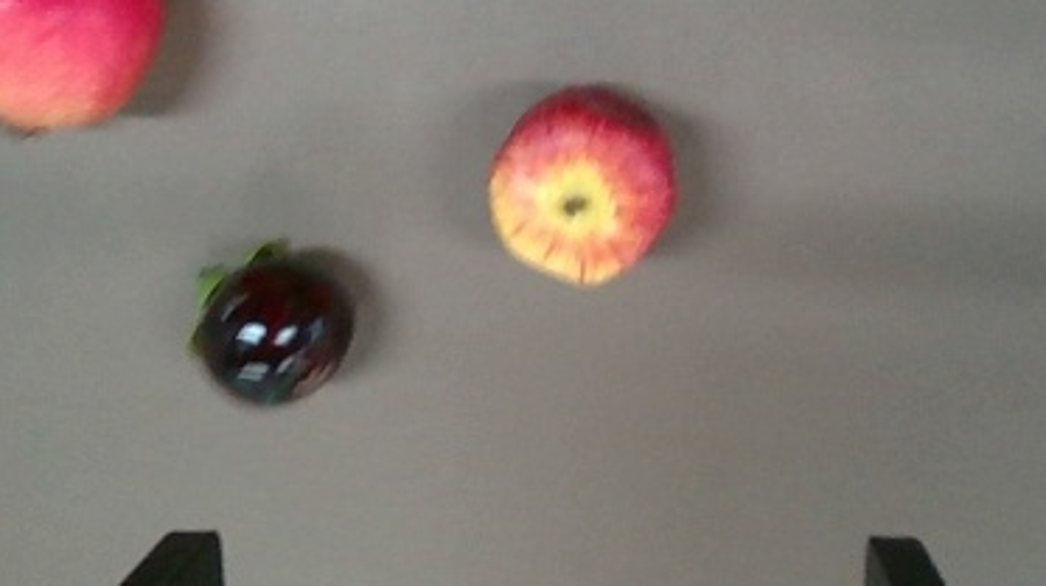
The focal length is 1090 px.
To bring the small round red-and-yellow apple to the small dark cherry-like fruit seen at <276, 329>, should the robot move it toward the left or the right side of the image? left
Is the small round red-and-yellow apple located up or down from the small dark cherry-like fruit seen at <276, 329>, as seen in the picture? up
Does the small dark cherry-like fruit seen at <276, 329> span more than 4 inches in width? True or false? False
